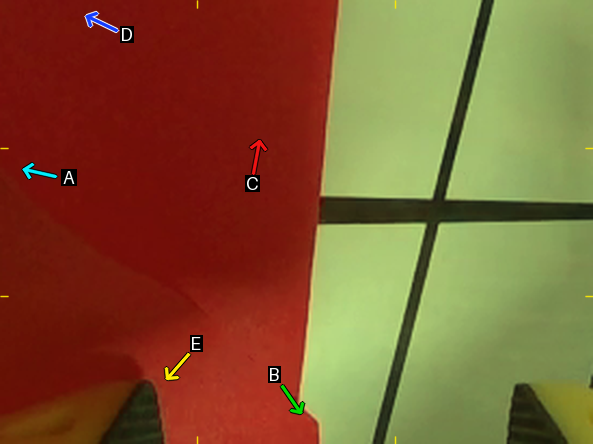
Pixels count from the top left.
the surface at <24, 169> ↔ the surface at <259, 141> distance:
3 centimetres.
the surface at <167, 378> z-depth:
10 centimetres.
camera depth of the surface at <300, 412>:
12 centimetres.
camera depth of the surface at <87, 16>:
8 centimetres.
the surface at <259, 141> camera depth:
10 centimetres.
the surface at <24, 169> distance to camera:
8 centimetres.
